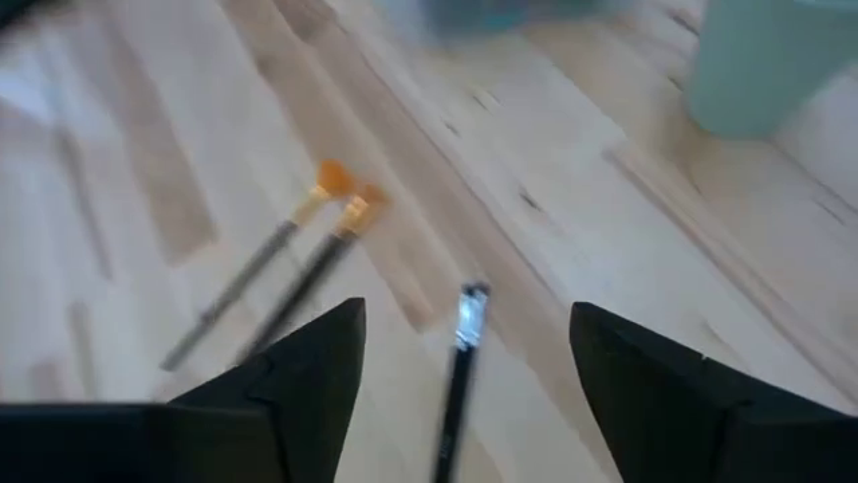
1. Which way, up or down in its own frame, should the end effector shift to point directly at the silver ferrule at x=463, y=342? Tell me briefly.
It's down in the gripper's frame.
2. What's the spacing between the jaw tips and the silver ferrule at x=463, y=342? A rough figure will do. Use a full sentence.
The silver ferrule at x=463, y=342 is located 15 centimeters from the end effector's fingertips.
